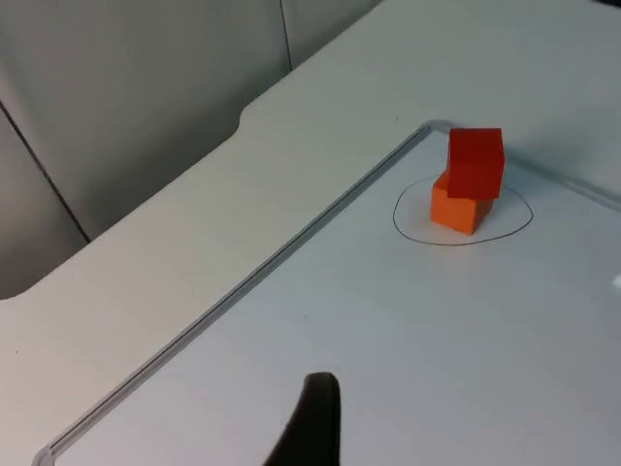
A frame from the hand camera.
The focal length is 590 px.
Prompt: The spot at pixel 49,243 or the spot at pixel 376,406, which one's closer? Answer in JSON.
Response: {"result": "spot at pixel 376,406"}

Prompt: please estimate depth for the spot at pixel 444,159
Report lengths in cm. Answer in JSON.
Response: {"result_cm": 72}

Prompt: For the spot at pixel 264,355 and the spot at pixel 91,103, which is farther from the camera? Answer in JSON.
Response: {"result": "spot at pixel 91,103"}

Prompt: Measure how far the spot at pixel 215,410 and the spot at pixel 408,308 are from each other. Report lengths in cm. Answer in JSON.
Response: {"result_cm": 21}

